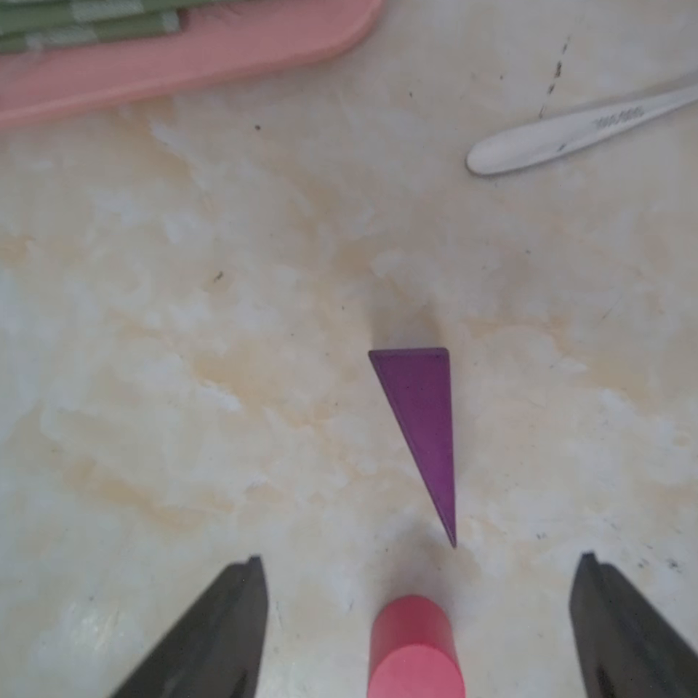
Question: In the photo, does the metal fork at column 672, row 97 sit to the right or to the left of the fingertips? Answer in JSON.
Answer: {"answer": "right"}

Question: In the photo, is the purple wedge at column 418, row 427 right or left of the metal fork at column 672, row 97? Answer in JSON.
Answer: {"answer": "left"}

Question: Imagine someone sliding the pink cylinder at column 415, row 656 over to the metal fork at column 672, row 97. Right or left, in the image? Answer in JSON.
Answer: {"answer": "right"}

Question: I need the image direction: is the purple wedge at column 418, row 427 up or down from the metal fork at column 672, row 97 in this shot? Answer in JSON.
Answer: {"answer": "down"}

